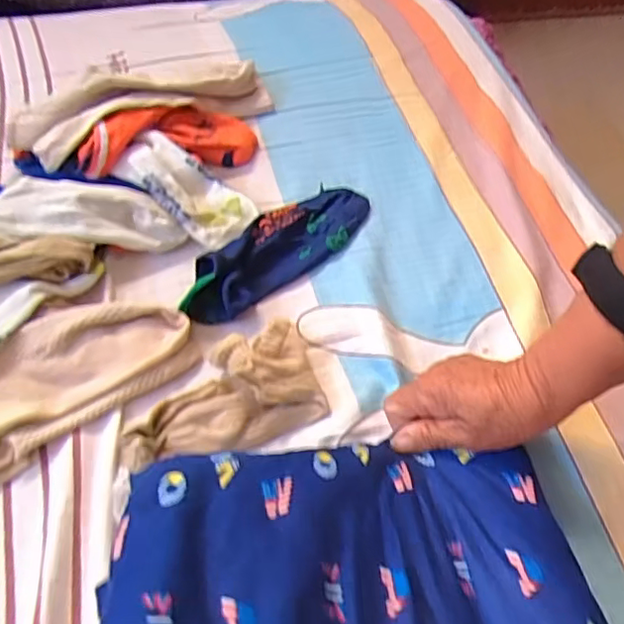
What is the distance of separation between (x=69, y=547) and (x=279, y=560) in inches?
5.77

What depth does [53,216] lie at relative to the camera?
457 mm

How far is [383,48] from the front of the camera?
658 millimetres

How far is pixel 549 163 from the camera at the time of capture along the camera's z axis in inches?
21.95

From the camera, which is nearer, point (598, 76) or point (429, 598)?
point (429, 598)

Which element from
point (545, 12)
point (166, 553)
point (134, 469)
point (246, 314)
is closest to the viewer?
point (166, 553)

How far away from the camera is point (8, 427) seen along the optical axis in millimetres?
382

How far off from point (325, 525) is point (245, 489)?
45 mm

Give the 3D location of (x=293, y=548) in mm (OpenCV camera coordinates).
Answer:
(-9, 115, 288)

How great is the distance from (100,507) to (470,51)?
0.591 metres

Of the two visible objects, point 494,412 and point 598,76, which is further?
point 598,76

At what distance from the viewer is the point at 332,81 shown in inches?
24.69

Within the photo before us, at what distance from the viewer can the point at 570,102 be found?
5.402 feet

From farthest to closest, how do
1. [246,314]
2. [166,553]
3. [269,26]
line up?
[269,26]
[246,314]
[166,553]

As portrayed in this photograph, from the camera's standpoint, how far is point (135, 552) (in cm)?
26.8

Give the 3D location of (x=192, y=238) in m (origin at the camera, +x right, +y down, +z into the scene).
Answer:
(-0.097, -0.060, 0.480)

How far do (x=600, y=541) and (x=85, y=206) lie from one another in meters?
0.427

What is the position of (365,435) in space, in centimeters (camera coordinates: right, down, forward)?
(3.6, 8.3, 40.0)

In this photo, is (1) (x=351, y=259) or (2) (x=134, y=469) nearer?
(2) (x=134, y=469)

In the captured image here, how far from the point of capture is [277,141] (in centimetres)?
57.0

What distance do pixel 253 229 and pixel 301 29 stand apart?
0.320 metres

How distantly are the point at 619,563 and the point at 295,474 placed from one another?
20.2 cm

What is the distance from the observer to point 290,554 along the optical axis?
0.285 meters
